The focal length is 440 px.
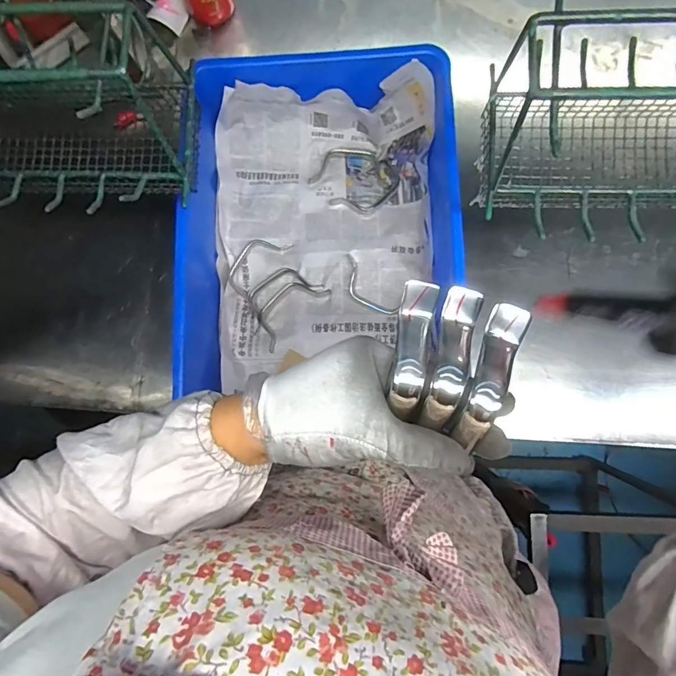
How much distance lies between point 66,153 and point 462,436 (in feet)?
1.709

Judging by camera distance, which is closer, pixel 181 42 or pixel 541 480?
pixel 181 42

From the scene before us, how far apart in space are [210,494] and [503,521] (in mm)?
391

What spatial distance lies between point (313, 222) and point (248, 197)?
0.349 feet

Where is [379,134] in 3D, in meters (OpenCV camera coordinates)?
(0.064, -0.311, 0.677)

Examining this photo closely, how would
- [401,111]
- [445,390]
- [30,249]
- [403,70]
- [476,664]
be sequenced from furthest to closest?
[30,249], [401,111], [403,70], [445,390], [476,664]

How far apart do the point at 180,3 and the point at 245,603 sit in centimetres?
97.7

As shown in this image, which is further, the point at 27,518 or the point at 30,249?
the point at 30,249

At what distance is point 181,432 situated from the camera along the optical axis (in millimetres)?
252

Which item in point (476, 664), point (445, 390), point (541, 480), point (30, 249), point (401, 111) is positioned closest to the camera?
point (476, 664)

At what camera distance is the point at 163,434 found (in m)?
0.251

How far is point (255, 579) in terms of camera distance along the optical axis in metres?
0.182

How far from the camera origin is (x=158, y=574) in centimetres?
18.5

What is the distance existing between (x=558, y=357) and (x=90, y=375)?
0.761 m

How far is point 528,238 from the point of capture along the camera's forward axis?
2.337 feet

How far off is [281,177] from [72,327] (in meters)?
0.444

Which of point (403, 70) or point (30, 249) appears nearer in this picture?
point (403, 70)

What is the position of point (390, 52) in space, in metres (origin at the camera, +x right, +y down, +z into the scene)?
(0.069, -0.372, 0.577)

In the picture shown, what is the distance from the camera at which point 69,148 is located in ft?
1.629

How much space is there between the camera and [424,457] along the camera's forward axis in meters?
0.235

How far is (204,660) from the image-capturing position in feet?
0.504

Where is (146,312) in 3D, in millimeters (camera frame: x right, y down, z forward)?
(-331, -44, 764)

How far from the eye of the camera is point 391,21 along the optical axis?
2.580 feet
